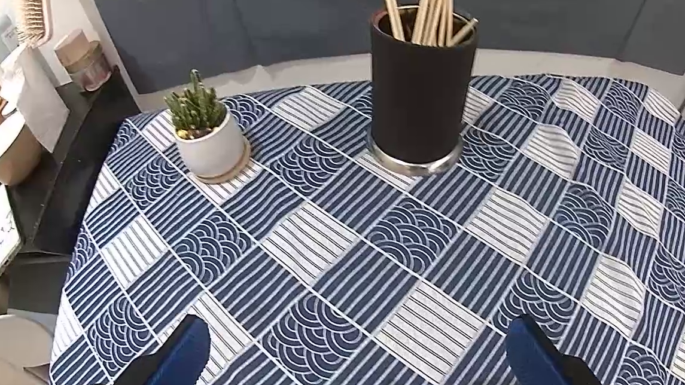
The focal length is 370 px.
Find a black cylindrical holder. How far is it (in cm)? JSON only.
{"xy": [422, 83], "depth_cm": 32.2}
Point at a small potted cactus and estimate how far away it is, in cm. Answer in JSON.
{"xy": [212, 144], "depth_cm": 37.5}
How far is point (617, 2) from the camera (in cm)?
44.8
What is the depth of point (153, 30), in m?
0.461
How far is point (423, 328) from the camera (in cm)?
31.6
